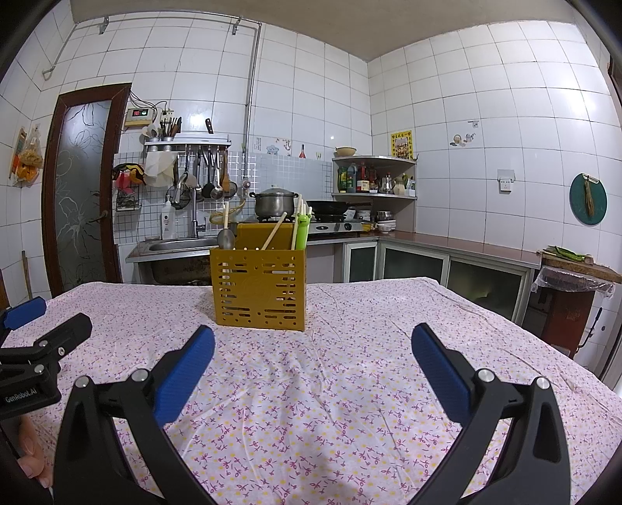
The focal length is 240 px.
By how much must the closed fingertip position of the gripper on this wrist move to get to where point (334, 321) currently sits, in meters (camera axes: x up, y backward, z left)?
(-0.077, -0.268, -0.037)

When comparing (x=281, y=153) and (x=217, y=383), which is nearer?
(x=217, y=383)

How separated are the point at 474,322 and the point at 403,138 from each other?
2.074m

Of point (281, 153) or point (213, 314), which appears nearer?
point (213, 314)

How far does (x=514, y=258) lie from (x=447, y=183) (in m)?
0.958

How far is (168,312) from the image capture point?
1.287 ft

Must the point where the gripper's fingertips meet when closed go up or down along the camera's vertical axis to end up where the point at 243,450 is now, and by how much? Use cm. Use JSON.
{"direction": "down", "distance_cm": 12.8}

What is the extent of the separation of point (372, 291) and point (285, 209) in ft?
3.198

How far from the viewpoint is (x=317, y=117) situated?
6.104 feet

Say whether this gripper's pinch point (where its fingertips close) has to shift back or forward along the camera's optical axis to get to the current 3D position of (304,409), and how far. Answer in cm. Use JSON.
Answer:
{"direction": "forward", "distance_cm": 7.3}

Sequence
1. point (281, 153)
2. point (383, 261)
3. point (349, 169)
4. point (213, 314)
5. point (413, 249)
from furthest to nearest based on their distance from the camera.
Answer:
point (349, 169)
point (281, 153)
point (383, 261)
point (413, 249)
point (213, 314)

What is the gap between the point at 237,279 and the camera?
0.362 metres

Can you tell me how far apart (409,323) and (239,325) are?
288 mm

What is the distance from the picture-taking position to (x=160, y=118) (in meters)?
1.156

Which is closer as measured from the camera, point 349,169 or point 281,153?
point 281,153

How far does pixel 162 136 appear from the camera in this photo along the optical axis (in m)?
1.162

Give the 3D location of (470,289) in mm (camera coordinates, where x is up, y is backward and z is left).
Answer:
(-199, -1151, -914)

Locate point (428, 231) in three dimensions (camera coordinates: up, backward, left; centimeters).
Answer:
(20.2, -188.0, -99.9)

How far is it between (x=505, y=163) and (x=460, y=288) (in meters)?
1.010

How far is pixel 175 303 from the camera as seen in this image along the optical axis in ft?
1.426

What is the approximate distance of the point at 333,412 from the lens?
0.198m

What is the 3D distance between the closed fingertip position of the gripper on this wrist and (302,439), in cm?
12.9

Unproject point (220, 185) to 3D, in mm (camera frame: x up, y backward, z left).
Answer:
(443, -1407, 583)

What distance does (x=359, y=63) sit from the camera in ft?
6.565

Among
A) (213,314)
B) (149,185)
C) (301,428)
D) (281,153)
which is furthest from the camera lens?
(281,153)

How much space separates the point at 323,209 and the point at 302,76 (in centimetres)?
128.6

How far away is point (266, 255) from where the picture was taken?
35.4 centimetres
